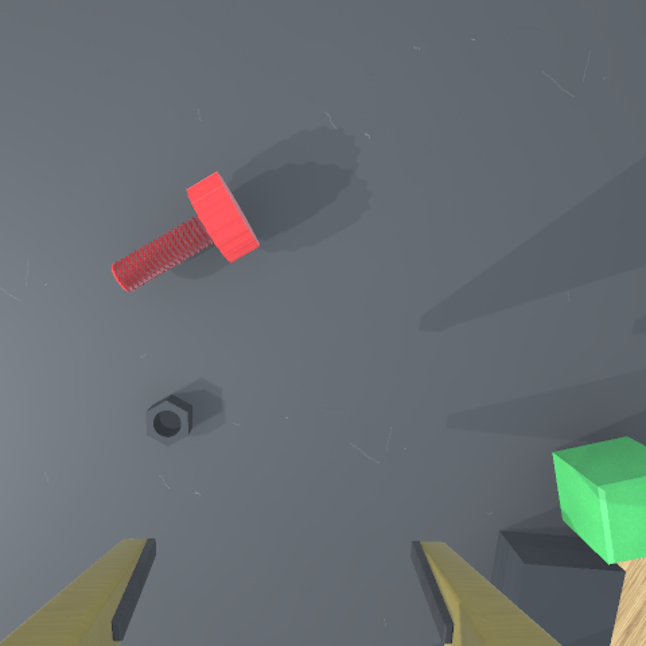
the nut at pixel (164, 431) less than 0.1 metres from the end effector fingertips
Yes
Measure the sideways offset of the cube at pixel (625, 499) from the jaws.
Right: 0.117 metres
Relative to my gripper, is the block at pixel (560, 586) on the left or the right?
Right
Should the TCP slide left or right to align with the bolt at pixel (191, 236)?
Left
